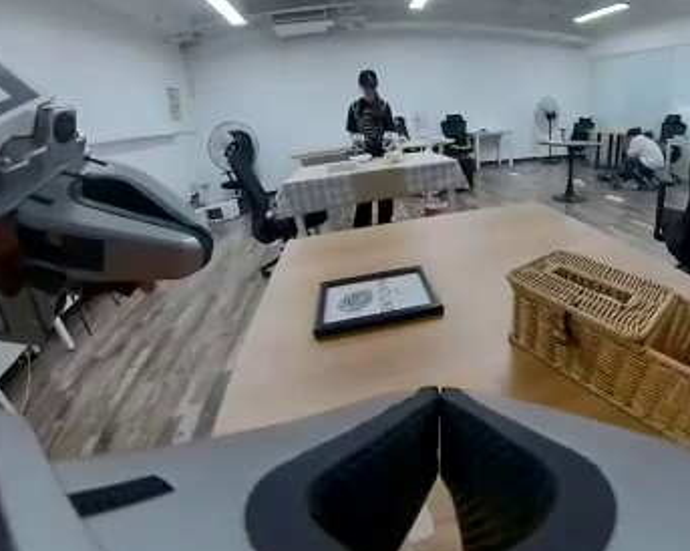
the point at 530,234 observed depth:
0.7 m.
the point at 316,224 camera range:
2.5 m.
foreground pick, the point at 254,119 vs the point at 226,258:
The point at 226,258.
lens-to-point at 594,71 distance:
4.3 m.
the point at 463,371 distance from lens:
0.4 m.
